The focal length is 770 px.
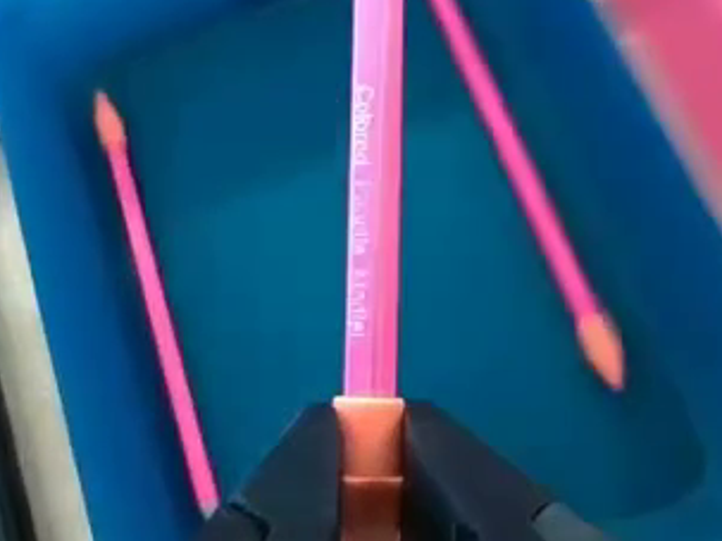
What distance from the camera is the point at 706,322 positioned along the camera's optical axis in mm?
229

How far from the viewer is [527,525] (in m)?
0.071

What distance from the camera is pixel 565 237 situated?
274mm

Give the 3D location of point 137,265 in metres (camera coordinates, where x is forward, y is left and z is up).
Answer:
(0.293, 0.087, 0.002)

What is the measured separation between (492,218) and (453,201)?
15mm

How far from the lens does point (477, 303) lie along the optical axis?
0.274m

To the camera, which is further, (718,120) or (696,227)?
(718,120)

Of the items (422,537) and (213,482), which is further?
(213,482)

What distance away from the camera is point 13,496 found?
0.887 feet

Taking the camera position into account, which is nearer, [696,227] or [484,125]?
[696,227]

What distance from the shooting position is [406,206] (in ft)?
0.949

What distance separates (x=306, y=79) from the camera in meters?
0.311

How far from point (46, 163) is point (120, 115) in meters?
0.050

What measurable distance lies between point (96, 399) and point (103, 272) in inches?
2.36

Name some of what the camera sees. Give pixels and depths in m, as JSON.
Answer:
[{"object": "long pink pencil", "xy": [365, 160], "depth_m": 0.112}, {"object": "dark blue translucent plastic bin", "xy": [251, 65], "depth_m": 0.317}]

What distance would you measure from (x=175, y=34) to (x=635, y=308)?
20.9cm

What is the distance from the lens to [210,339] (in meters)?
0.285

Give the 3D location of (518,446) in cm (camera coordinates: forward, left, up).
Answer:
(25.8, -5.2, -5.9)
